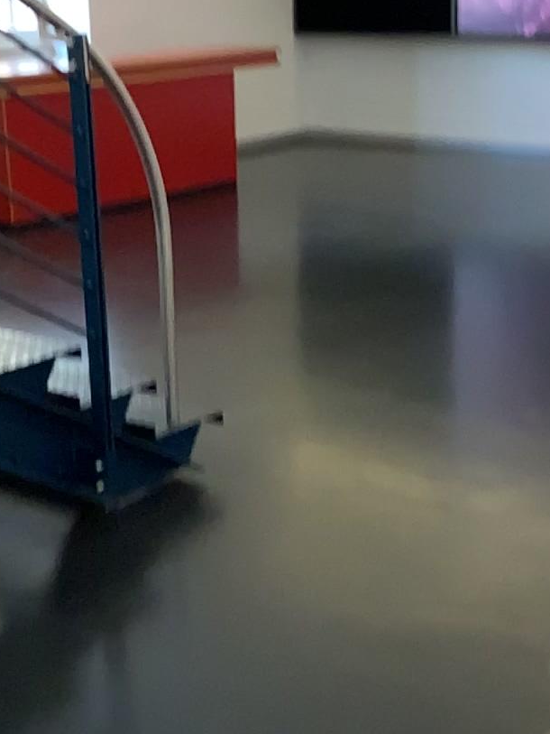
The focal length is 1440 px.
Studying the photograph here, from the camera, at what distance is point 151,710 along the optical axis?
10.0 ft

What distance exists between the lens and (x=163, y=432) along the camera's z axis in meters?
4.19

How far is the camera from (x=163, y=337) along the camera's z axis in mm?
4331

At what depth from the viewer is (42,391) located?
12.8ft

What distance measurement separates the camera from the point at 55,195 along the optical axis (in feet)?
12.0

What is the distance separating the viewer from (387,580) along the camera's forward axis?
365cm

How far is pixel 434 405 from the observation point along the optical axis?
4.92 metres

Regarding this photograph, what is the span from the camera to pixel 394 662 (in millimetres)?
3236

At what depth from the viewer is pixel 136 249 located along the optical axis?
419 cm
